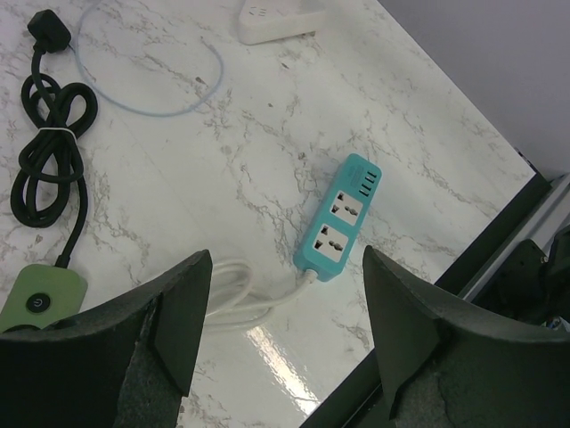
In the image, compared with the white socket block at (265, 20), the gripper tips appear lower.
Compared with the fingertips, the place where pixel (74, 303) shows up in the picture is lower.
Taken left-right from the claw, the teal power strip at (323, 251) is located 37mm to the right.
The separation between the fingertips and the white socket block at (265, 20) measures 433mm.
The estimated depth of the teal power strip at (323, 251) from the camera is 369mm.
